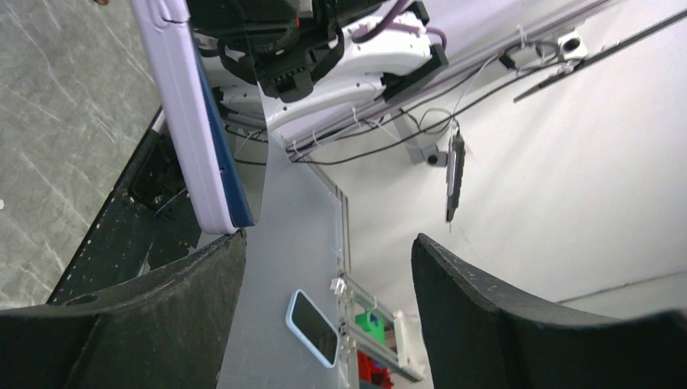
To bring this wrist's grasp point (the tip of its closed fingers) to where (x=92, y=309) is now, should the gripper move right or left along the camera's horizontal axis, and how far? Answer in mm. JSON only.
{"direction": "left", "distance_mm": 42}

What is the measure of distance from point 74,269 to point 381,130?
2.131 ft

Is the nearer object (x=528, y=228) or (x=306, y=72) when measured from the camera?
(x=306, y=72)

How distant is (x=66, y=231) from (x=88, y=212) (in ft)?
0.102

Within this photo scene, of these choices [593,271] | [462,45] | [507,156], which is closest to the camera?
[462,45]

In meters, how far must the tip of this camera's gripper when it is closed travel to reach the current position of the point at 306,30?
0.195

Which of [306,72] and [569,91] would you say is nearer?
[306,72]

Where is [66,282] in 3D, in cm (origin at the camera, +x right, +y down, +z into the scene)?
(-26.2, 8.1, 32.7)

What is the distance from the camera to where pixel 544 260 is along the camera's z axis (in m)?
1.771

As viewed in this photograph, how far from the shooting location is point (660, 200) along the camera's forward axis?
56.11 inches

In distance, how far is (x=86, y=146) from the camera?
1.300 feet

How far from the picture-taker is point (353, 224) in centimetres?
138.2

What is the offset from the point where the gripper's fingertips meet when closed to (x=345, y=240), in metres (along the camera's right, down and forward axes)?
(0.014, 0.100, 0.794)

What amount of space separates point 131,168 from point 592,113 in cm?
121.5

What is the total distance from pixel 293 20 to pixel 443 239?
1497 mm

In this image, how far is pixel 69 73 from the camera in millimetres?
412

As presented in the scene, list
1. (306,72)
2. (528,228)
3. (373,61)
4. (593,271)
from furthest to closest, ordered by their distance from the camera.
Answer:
1. (593,271)
2. (528,228)
3. (373,61)
4. (306,72)

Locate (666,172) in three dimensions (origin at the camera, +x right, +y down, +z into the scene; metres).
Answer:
(1.203, -0.091, 1.286)

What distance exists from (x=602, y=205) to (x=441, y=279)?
5.528 feet

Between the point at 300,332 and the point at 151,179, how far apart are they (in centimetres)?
34.7

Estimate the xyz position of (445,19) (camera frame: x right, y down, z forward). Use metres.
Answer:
(0.207, -0.359, 0.702)

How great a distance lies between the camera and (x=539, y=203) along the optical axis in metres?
1.389

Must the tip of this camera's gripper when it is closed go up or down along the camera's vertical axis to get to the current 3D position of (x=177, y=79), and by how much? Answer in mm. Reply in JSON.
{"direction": "up", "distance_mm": 48}

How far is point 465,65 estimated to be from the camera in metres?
0.692

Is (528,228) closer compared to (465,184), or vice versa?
(465,184)

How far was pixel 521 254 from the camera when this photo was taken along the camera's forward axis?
1.706 m

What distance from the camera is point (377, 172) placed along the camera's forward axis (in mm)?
1162
